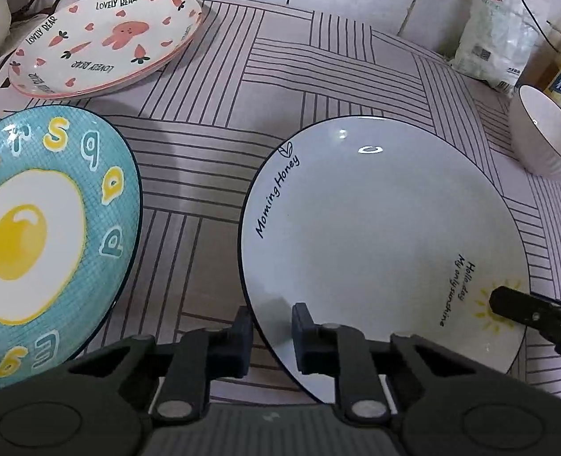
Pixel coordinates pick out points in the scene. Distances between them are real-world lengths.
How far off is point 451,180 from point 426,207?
0.030m

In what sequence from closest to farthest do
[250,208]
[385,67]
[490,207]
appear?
[250,208], [490,207], [385,67]

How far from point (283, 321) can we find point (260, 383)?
4.2cm

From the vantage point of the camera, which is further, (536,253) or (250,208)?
(536,253)

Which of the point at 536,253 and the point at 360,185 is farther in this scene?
the point at 536,253

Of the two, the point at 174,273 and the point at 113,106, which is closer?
the point at 174,273

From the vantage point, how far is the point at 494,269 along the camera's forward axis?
19.4 cm

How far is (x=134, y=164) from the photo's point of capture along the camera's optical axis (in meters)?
0.172

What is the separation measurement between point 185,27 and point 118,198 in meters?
0.203

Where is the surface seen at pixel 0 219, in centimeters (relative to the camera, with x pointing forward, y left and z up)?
(16.8, 19.3, 0.8)

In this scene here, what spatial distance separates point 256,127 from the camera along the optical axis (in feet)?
0.792

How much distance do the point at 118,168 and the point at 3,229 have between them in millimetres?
98

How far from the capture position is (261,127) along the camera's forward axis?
0.242 m

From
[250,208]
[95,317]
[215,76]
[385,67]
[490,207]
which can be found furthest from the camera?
[385,67]

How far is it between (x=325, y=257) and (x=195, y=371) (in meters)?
0.125

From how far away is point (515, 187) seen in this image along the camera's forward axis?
0.882ft

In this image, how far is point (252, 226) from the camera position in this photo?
167mm

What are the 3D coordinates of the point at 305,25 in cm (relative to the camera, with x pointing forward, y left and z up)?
(32.3, -3.0, 22.9)

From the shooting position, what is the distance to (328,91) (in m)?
0.273

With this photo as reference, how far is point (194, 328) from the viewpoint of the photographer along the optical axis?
6.73 inches

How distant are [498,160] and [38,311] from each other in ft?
1.327

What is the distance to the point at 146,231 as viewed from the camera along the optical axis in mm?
192

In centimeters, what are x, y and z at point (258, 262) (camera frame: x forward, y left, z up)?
(16.2, 1.1, -1.7)
